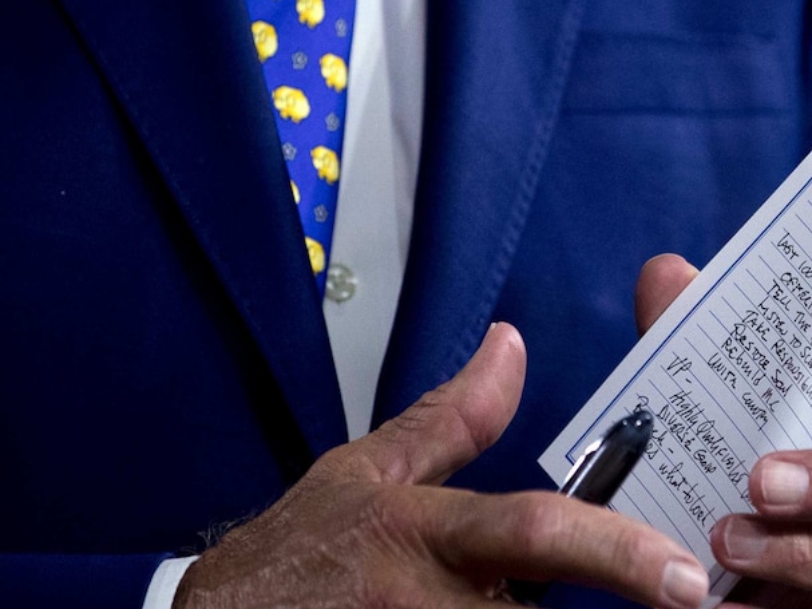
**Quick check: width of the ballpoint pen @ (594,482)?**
Around 1.4 cm across.

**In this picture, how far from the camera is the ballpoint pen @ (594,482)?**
The ballpoint pen @ (594,482) sits about 52.7 cm away.

